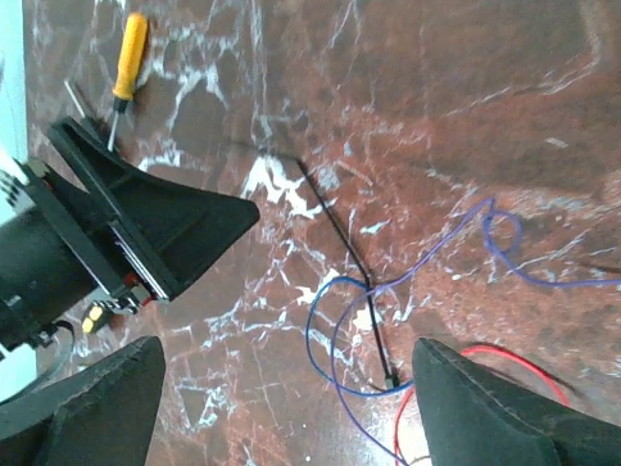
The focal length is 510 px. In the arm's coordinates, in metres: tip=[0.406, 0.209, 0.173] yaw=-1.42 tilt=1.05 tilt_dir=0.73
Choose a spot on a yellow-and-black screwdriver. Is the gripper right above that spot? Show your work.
Yellow-and-black screwdriver: pixel (135, 36)
Going straight down, the gripper lands at: (491, 303)
Offset right in the picture ≈ -0.314 m
Offset up in the picture ≈ 0.222 m
Picture right, in the arm's axes = (cos(yaw), sin(yaw)) = (cos(-1.42), sin(-1.42)) = (0.150, -0.989)
Picture up, in the arm's axes = (-sin(yaw), cos(yaw)) = (0.989, 0.150)
Move = offset right × picture right + offset up × picture up = -0.314 × (0.150, -0.989) + 0.222 × (0.989, 0.150) = (0.172, 0.344) m
Goal = tip + move = (0.406, 0.209) + (0.172, 0.344) = (0.578, 0.553) m
Distance to move = √(0.172² + 0.344²) = 0.385 m
Lined up (within 0.02 m)? 0.385 ≥ 0.02, so no
